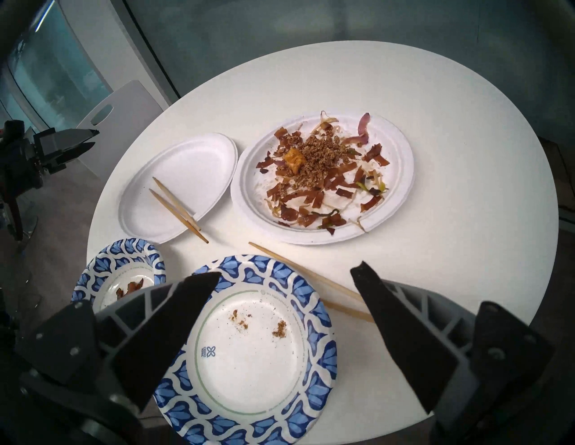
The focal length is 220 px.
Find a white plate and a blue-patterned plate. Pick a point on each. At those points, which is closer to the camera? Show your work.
White plate: pixel (196, 169), depth ≈ 39.9 cm
Blue-patterned plate: pixel (250, 377), depth ≈ 19.8 cm
Depths: 19.8 < 39.9
Answer: blue-patterned plate
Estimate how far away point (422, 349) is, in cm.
6.0
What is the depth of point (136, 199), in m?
0.401
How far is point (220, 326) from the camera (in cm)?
23.4
